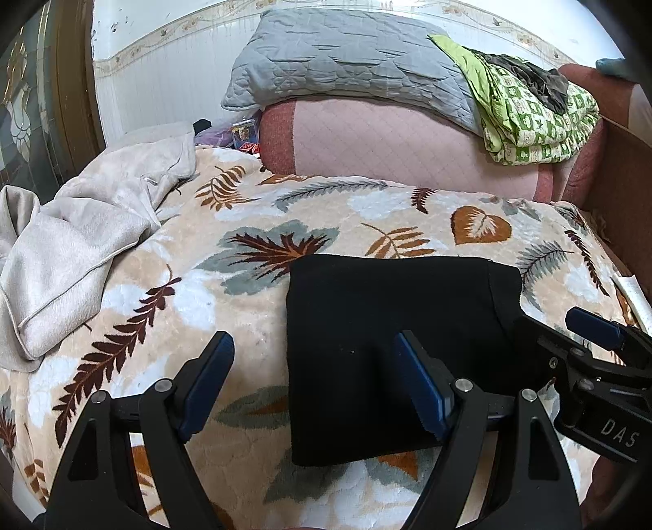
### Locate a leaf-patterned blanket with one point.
163,285

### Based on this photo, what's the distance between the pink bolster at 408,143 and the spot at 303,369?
Roughly 19.9 in in a straight line.

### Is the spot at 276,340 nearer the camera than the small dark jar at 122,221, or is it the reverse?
I can't tell, because I don't see any small dark jar.

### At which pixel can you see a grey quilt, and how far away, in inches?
346,61, 15.3 in

